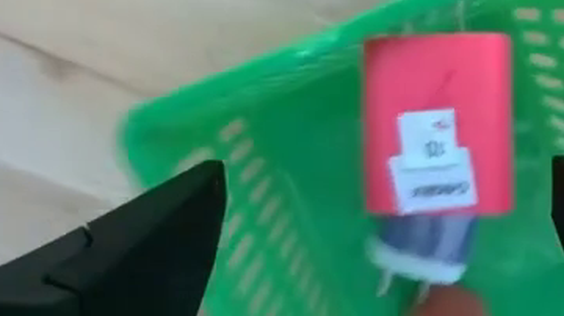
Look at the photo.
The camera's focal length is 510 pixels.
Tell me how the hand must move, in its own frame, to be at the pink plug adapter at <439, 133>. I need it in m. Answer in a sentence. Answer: It's 0.008 m right, 0.011 m up and 0.003 m forward.
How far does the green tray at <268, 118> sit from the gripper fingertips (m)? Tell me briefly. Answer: About 0.074 m from the green tray at <268, 118>.
